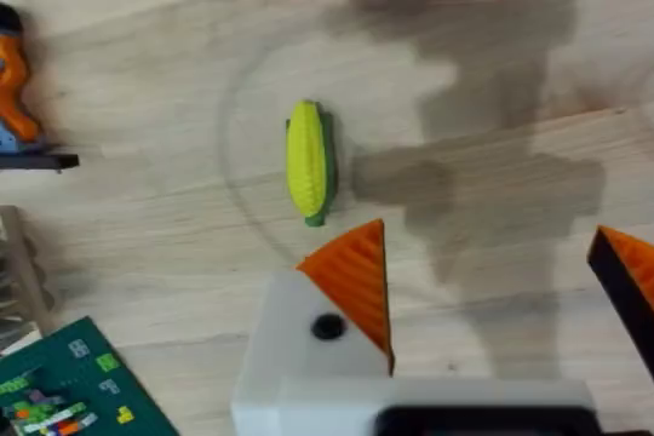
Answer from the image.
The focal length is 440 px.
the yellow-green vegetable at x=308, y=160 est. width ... 4 centimeters
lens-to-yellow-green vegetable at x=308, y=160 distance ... 32 centimeters
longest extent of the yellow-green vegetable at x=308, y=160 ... 9 centimeters
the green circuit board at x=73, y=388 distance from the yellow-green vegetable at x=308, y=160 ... 35 centimeters
